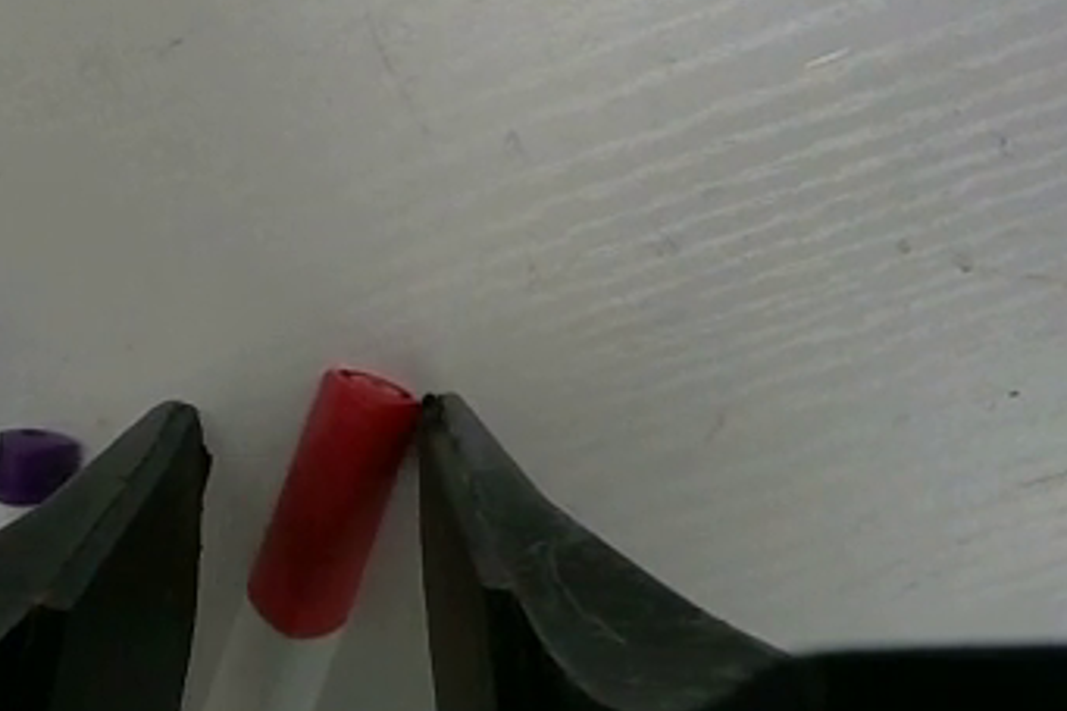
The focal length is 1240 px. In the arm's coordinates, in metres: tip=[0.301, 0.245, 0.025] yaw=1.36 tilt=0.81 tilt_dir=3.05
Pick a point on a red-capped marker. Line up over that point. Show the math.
Red-capped marker: pixel (317, 552)
Going straight down, the gripper lands at: (310, 425)
Error right in the image ≈ 0.001 m
Error up in the image ≈ -0.015 m
Image right, in the arm's axes = (cos(yaw), sin(yaw)) = (cos(1.36), sin(1.36)) = (0.209, 0.978)
Image up, in the arm's axes = (-sin(yaw), cos(yaw)) = (-0.978, 0.209)
Move = error right * image right + error up * image up = 0.001 * (0.209, 0.978) + (-0.015) * (-0.978, 0.209) = (0.015, -0.002) m
Target = tip + move = (0.301, 0.245) + (0.015, -0.002) = (0.316, 0.243) m
Length of the move = sqrt(0.015^2 + (-0.002)^2) = 0.015 m
Lined up before the move (within 0.02 m)? 0.015 < 0.02, so yes
